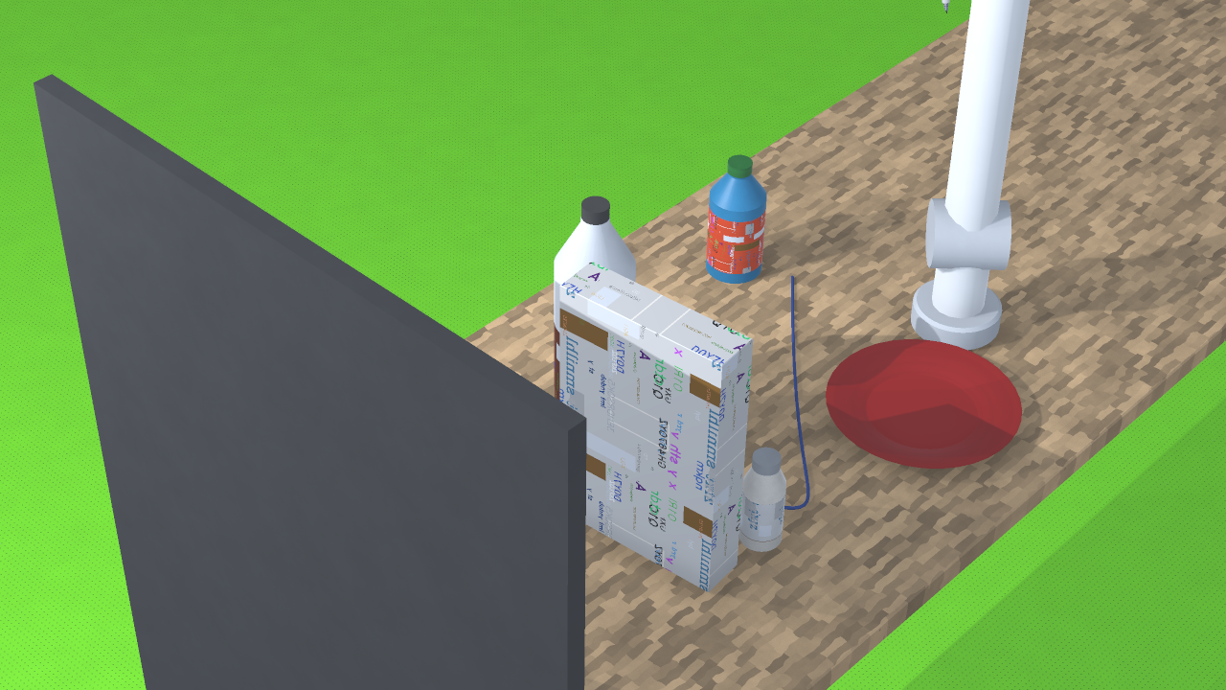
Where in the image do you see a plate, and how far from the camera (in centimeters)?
[923, 403], 250.2 centimeters

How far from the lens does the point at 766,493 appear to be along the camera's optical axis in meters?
2.27

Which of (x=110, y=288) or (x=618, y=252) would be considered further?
(x=618, y=252)

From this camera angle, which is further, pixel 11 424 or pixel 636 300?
pixel 11 424

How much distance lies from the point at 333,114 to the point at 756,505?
2477 mm

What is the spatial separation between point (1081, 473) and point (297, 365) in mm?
2195

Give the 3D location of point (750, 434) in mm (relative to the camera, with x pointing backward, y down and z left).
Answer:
(-2464, 102, -156)

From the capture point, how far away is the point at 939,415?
248.7 cm

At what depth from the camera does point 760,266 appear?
105.82 inches

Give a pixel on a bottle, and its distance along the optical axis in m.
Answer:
(736, 224), 2.617 m

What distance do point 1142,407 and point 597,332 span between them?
0.74 m

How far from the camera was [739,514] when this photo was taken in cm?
225.5

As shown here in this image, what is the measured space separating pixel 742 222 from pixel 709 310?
0.11 metres

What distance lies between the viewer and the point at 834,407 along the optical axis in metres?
2.48

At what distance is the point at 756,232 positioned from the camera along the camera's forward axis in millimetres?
2634

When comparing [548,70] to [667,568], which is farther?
[548,70]

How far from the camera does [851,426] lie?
245.4 cm

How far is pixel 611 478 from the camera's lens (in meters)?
2.28

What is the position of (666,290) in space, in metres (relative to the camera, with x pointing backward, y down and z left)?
(-2.662, -0.066, -0.065)
